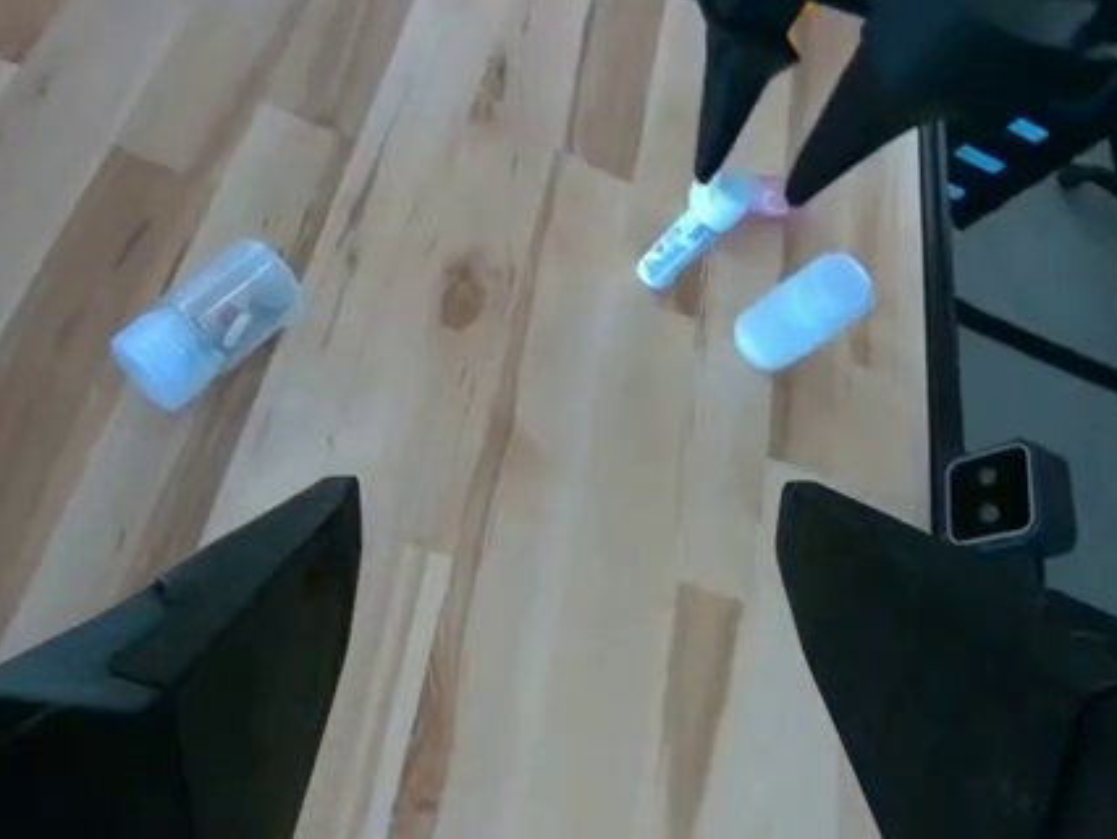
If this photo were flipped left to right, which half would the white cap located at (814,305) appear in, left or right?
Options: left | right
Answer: left
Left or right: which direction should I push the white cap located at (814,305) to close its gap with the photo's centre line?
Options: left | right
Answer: left
